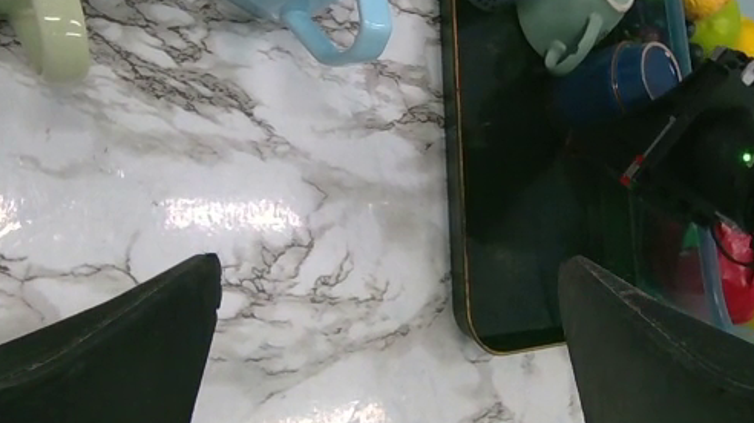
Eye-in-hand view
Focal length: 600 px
Query: Suppose the picture were reflected as in a mirror. Where would the gripper sit relative to the pale green mug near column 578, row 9, right or left?
Result: Right.
Query: To push the dark tray near column 529, row 209 off the nearer of the photo's left and right edges, which side of it do I poke, right or left?
Result: Left.
Query: To spot the pale green mug near the end of an edge-to-edge sweep of the photo, should the sweep begin at the right or left edge?
Result: Left.
Query: Which side should I shove the dark tray near column 529, row 209 from, left or right, so it slides out of the frame across the more distant side edge?
Result: Right.
